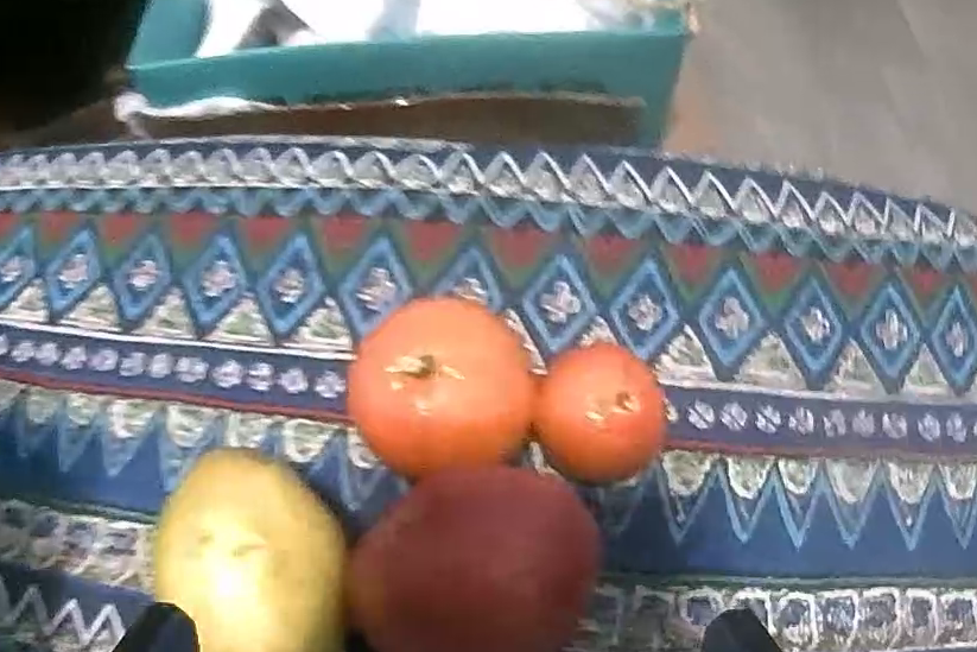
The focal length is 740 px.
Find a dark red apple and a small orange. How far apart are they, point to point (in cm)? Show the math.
Dark red apple: at (476, 578), depth ~ 18.7 cm
Small orange: at (601, 412), depth ~ 23.2 cm
Gap across the image ~ 6.0 cm
Depth gap = 23.2 - 18.7 = 4.5 cm
Straight-line distance = sqrt(gap across the image**2 + depth gap**2) = sqrt(6.0**2 + 4.5**2) = 7.5 cm
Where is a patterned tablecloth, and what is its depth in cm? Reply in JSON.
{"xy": [836, 489], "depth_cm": 25.4}
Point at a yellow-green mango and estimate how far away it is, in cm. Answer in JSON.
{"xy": [251, 573], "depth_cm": 20.1}
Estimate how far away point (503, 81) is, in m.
0.41
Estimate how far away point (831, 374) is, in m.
0.27
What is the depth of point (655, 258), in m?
0.29
